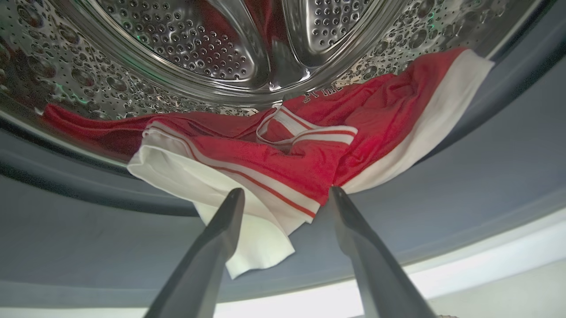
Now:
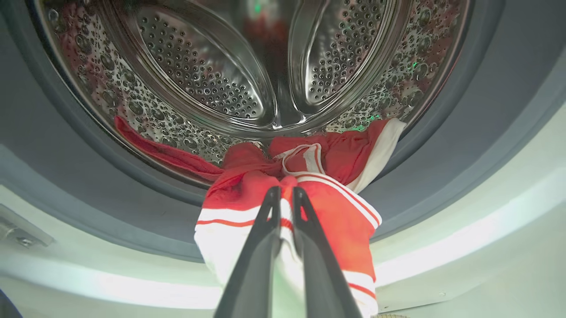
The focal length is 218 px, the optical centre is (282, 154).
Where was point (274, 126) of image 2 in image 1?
[271, 87]
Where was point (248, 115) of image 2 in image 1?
[237, 76]
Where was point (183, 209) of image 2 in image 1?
[135, 226]
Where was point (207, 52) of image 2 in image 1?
out of view
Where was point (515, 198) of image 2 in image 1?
out of view
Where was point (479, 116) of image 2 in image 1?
out of view
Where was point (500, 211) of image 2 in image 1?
out of view
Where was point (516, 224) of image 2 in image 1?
out of view
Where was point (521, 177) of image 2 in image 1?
out of view
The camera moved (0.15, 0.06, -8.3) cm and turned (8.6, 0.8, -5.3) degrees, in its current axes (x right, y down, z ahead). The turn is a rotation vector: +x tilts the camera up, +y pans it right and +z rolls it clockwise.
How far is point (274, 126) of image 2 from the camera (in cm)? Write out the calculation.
Same point in image 1: (271, 87)
Lens distortion: small
Without the rotation = (271, 87) rotated by (-8.6, -0.8, 5.3) degrees = (273, 121)
Parallax in y = 121 - 126 = -5 px, too small to triangulate
Estimated depth ≈ 46.4 cm
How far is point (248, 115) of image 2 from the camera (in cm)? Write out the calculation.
Same point in image 1: (237, 76)
Lens distortion: small
Without the rotation = (237, 76) rotated by (-8.6, -0.8, 5.3) degrees = (241, 107)
Parallax in y = 107 - 115 = -8 px, too small to triangulate
Estimated depth ≈ 45.2 cm
